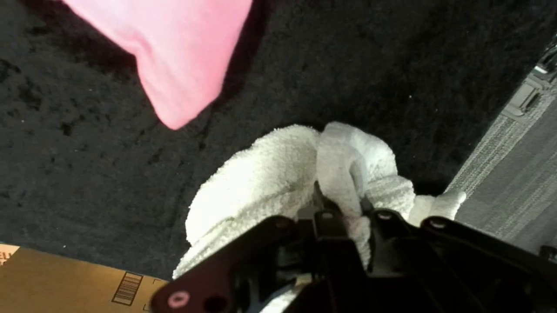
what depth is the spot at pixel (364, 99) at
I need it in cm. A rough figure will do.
Approximately 19 cm

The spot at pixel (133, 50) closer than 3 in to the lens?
No

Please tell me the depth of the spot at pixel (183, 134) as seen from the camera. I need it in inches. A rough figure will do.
Approximately 8 in

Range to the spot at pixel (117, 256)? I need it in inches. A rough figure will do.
Approximately 10 in

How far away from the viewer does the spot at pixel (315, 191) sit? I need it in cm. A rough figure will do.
Approximately 16 cm

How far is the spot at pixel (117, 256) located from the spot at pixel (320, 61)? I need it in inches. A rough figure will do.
Approximately 8 in

